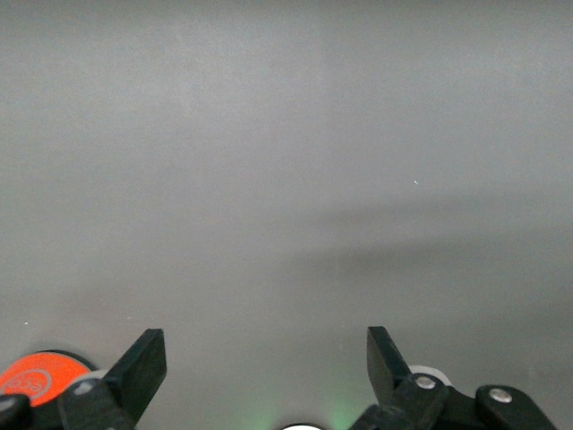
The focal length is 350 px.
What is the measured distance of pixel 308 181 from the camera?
559 millimetres

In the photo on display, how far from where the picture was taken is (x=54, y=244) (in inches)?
22.81

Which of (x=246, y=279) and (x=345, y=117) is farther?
(x=246, y=279)

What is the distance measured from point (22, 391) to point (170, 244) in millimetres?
329

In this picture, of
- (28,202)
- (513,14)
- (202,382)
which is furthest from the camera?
(202,382)

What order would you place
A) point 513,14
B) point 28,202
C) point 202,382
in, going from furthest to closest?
point 202,382 → point 28,202 → point 513,14

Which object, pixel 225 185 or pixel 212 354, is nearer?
pixel 225 185

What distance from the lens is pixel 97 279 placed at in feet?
1.955

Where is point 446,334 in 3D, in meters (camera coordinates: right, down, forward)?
(0.288, 0.212, 0.632)

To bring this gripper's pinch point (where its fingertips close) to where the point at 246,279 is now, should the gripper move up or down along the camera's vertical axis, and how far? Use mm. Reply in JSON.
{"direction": "down", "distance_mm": 43}

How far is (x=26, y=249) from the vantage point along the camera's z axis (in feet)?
1.906

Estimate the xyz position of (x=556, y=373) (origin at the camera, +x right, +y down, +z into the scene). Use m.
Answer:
(0.508, 0.293, 0.655)

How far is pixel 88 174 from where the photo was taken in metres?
0.551

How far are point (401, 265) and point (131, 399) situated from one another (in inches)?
21.23

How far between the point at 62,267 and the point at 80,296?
6.0 cm

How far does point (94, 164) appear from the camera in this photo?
548 mm

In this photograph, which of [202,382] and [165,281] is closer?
[165,281]

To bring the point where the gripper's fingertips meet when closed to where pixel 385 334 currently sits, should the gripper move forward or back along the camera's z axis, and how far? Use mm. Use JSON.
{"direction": "back", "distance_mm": 22}

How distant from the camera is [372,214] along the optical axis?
0.575 m

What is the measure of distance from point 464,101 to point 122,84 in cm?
52.3

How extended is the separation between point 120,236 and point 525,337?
2.449ft

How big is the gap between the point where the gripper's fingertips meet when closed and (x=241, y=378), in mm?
546

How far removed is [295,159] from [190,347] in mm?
388

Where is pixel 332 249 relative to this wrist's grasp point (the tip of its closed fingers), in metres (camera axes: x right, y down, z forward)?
(0.084, -0.010, 0.424)

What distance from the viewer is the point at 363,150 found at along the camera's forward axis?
1.799 feet

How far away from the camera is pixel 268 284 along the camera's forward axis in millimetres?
602

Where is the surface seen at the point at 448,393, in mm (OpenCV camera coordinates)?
(47, 52, 102)
